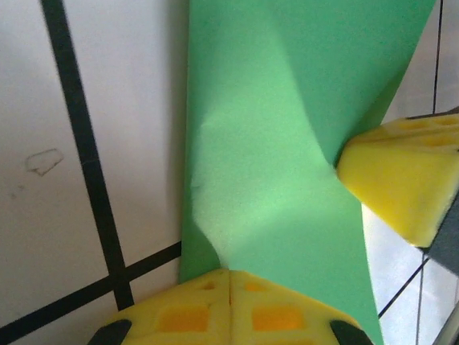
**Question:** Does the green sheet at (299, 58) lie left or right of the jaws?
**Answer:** My answer: right.

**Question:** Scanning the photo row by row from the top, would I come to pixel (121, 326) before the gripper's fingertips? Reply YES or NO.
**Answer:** NO.

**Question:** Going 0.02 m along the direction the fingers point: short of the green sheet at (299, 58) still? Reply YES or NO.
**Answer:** YES

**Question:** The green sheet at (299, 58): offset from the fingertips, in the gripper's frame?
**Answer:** Move the gripper 0.022 m to the right, 0.060 m up and 0.033 m forward.

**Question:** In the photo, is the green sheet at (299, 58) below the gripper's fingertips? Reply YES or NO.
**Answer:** NO.

